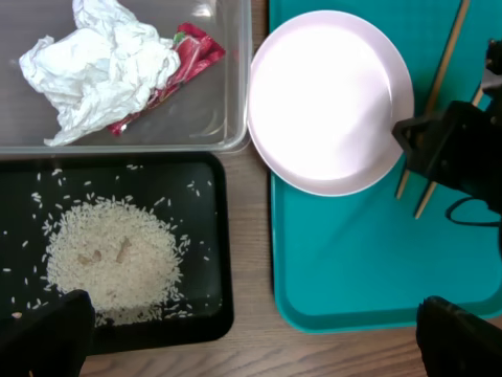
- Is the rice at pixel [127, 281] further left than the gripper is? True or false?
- True.
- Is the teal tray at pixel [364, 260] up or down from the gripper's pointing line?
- Down.
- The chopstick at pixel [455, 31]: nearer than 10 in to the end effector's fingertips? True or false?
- False.
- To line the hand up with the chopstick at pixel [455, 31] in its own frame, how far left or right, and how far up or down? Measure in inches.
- Right 8.9 in and up 2.5 in.
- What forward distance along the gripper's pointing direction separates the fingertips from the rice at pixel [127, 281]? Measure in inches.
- Approx. 8.1 in.
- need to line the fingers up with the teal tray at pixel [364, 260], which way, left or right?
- Right.
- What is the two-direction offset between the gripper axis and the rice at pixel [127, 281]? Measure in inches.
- Left 5.3 in and down 6.7 in.
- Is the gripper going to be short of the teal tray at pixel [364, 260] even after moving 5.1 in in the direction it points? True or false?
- True.
